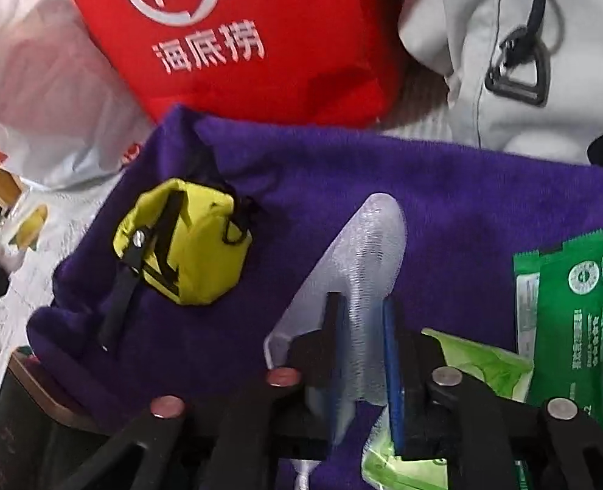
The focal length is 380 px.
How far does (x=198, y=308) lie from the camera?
224 millimetres

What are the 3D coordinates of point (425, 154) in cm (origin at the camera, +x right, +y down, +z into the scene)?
(6.8, -5.0, 19.6)

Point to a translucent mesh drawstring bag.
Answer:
[368,233]

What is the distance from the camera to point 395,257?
144 millimetres

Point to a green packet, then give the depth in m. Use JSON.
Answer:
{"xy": [569, 318], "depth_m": 0.137}

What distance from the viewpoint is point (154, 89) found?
283 millimetres

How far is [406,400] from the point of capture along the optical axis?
0.073m

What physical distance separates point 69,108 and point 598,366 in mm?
420

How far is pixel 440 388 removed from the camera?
73 millimetres

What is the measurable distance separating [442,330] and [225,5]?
0.733ft

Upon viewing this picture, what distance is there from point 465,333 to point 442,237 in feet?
0.185

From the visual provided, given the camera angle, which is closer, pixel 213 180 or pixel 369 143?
pixel 369 143

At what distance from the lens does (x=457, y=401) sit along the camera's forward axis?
6.8cm

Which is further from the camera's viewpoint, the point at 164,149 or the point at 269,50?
the point at 164,149

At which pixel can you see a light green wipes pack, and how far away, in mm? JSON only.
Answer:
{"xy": [477, 361], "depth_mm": 134}

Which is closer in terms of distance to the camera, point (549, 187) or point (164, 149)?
point (549, 187)

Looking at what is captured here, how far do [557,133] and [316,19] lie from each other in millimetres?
149

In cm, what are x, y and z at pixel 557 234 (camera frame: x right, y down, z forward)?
(13.3, -0.3, 16.3)

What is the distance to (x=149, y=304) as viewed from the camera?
0.775ft

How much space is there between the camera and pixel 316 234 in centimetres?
22.7
